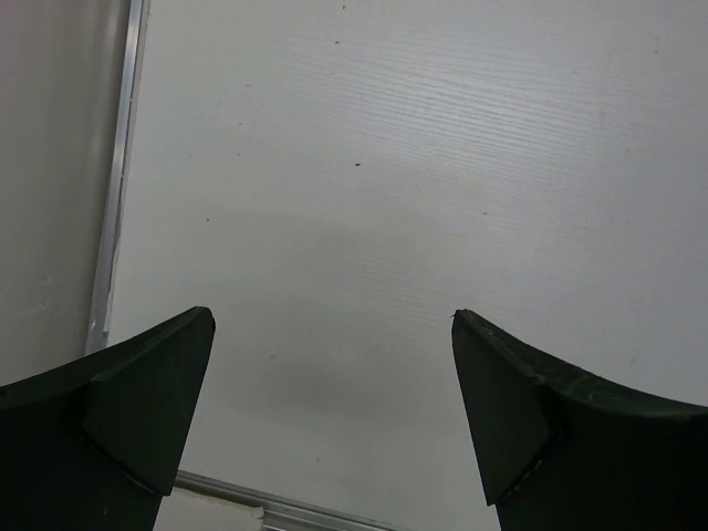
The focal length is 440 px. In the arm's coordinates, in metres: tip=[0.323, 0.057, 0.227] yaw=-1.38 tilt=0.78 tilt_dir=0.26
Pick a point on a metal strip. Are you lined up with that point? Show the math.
Metal strip: at (283, 509)
Where the gripper would land if lowered straight down: (358, 262)
Gap right in the image ≈ -0.069 m
Gap up in the image ≈ -0.236 m
Image right, in the arm's axes = (cos(yaw), sin(yaw)) = (cos(-1.38), sin(-1.38)) = (0.190, -0.982)
Image up, in the arm's axes = (-sin(yaw), cos(yaw)) = (0.982, 0.190)
Move = gap right × image right + gap up × image up = -0.069 × (0.190, -0.982) + (-0.236) × (0.982, 0.190) = (-0.245, 0.023) m
Target = tip + move = (0.323, 0.057) + (-0.245, 0.023) = (0.078, 0.080) m
Distance to move = √((-0.245)² + 0.023²) = 0.246 m
Lined up (within 0.02 m)? 0.246 ≥ 0.02, so no
